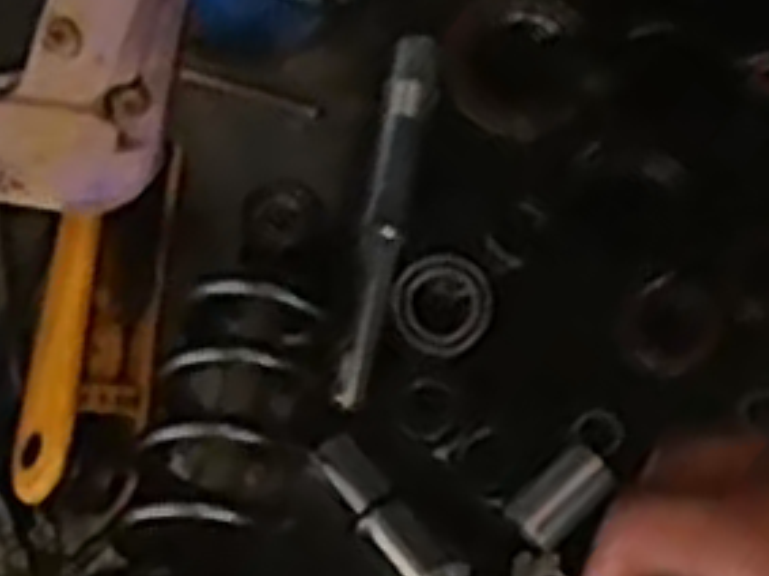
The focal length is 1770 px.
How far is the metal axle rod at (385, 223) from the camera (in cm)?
58.1
